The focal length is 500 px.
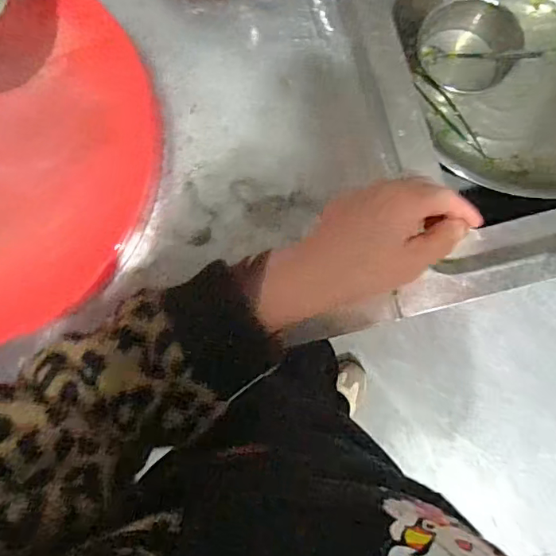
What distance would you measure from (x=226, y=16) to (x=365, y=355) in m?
0.947

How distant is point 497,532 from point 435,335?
1.411 feet

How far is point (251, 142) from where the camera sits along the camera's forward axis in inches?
19.86

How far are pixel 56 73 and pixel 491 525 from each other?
1258 millimetres

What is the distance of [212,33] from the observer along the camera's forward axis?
0.500 m

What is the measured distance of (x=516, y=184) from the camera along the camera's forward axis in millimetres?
644

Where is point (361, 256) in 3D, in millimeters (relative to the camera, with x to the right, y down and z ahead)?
(53, -16, 329)

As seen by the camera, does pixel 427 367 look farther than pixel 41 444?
Yes

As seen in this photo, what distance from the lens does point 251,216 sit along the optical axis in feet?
1.654

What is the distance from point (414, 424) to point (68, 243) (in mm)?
1020

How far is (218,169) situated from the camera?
0.507 m

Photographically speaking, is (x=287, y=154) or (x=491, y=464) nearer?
(x=287, y=154)

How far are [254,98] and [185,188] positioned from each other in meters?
0.118

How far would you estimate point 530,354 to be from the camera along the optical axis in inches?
46.68

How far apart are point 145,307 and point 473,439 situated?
3.625 feet

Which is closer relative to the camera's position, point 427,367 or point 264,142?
point 264,142

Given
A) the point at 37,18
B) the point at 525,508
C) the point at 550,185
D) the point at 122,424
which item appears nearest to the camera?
the point at 122,424

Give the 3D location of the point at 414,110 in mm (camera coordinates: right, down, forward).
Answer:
(141, -174, 508)

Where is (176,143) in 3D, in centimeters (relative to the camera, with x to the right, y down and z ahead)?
(-10.7, -14.2, 50.6)

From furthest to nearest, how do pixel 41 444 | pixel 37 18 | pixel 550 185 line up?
pixel 550 185 > pixel 37 18 > pixel 41 444

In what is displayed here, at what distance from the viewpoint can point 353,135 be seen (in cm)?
50.0

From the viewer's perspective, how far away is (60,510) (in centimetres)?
24.5

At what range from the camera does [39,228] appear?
48.8 cm
